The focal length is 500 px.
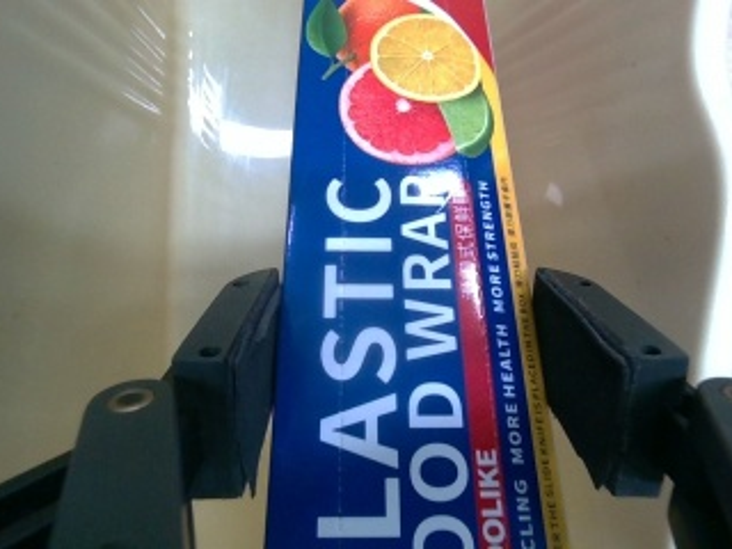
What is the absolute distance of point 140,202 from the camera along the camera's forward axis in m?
0.191

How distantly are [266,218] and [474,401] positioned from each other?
17.1 cm

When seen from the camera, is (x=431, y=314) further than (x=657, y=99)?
No

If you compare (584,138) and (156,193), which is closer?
(584,138)

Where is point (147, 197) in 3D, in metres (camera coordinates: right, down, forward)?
(-0.088, -0.031, 0.199)

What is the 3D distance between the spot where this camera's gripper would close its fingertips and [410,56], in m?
0.064

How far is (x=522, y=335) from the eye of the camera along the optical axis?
3.61 inches

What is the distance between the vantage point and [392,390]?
0.087 meters

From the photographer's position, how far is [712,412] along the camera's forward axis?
64 mm

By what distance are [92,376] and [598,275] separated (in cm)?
15.4

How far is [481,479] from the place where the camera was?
0.269 feet

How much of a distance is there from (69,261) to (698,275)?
6.15 inches

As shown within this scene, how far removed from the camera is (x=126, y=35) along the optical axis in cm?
16.8

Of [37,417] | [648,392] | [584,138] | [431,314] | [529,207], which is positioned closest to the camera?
[648,392]

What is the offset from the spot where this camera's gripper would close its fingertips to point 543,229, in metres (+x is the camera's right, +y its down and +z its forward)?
(0.052, -0.023, 0.056)

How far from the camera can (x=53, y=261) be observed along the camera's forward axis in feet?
0.414

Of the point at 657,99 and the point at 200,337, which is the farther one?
the point at 657,99

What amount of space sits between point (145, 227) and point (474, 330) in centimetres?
15.6

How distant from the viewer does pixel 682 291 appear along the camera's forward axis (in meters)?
0.112

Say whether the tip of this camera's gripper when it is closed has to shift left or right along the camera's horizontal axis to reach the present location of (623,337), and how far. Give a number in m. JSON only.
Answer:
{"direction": "right", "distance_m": 0.031}

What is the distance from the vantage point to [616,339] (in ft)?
0.244

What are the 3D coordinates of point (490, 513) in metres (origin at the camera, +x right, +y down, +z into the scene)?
(0.020, 0.039, 0.080)

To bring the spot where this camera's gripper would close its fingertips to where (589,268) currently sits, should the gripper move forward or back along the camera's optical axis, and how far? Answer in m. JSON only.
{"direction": "forward", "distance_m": 0.030}

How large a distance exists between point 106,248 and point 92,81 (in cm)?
5.1

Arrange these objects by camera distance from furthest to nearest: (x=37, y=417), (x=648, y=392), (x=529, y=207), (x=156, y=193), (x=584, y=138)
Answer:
(x=156, y=193)
(x=529, y=207)
(x=584, y=138)
(x=37, y=417)
(x=648, y=392)

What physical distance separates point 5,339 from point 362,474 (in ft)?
0.275

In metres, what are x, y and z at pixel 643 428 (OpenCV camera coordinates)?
(0.041, 0.023, 0.073)
